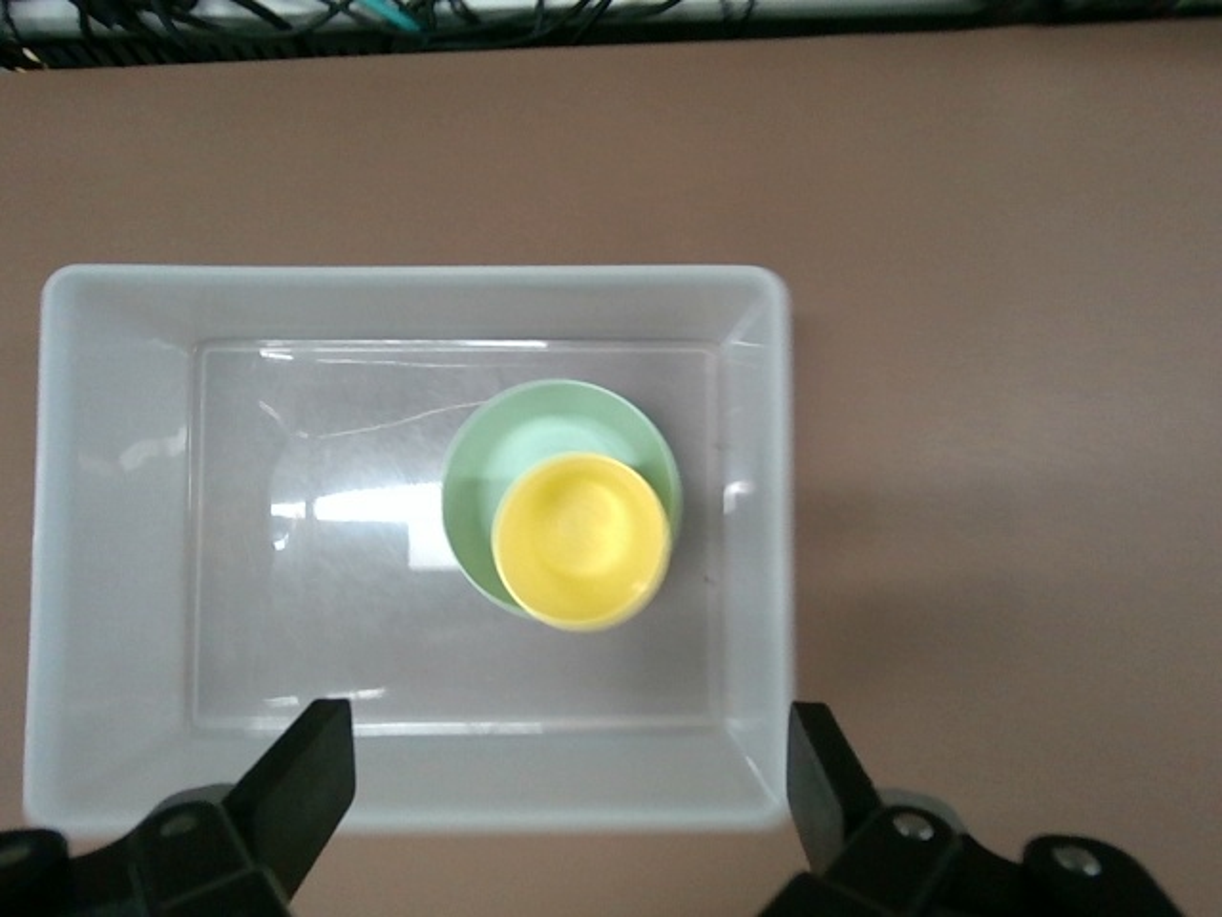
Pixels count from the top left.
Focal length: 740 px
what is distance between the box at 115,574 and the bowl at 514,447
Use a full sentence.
The actual distance between the box at 115,574 and the bowl at 514,447 is close to 0.202 m.
